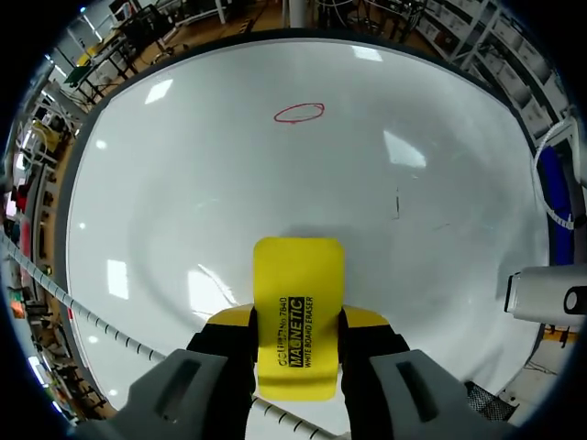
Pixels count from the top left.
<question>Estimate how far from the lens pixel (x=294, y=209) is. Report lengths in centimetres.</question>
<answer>13.2 cm</answer>
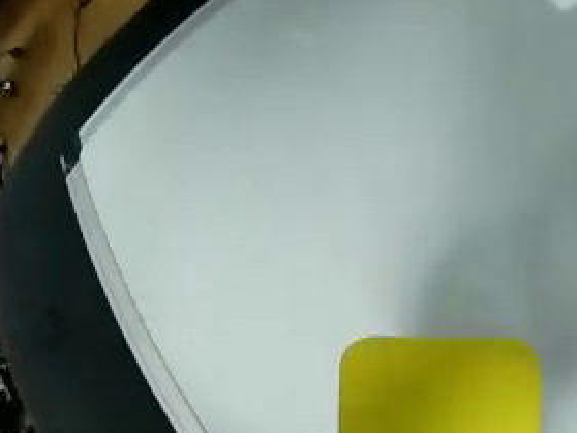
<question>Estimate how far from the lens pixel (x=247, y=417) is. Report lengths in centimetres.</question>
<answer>19.1 cm</answer>
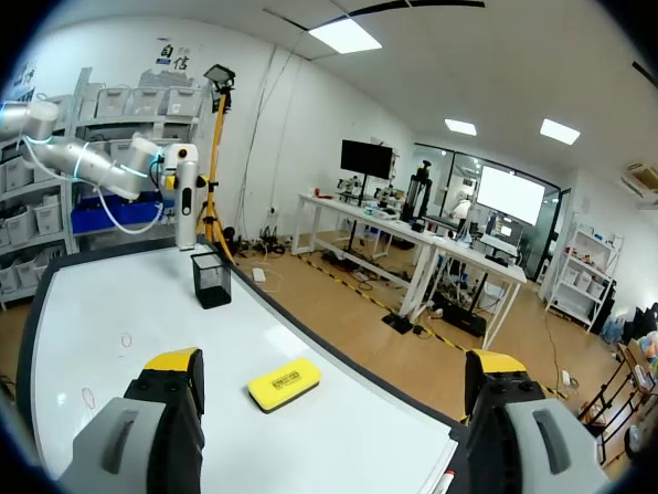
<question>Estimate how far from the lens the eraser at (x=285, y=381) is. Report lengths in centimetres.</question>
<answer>28.8 cm</answer>
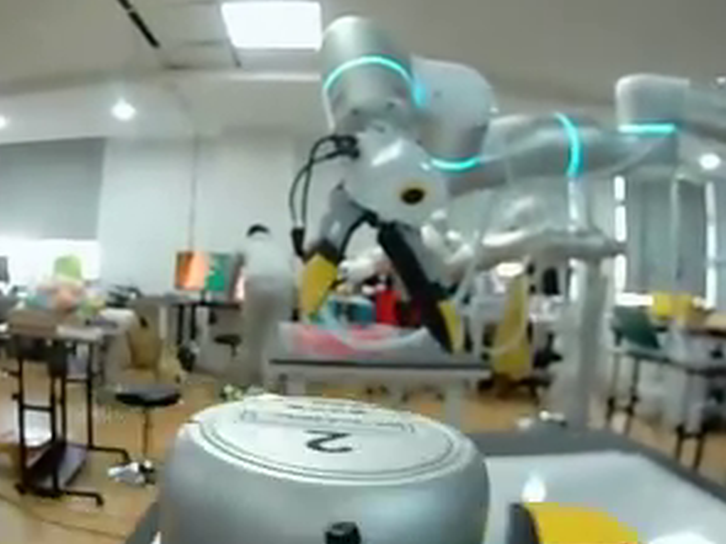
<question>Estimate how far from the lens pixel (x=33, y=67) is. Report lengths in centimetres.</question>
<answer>330.6 cm</answer>
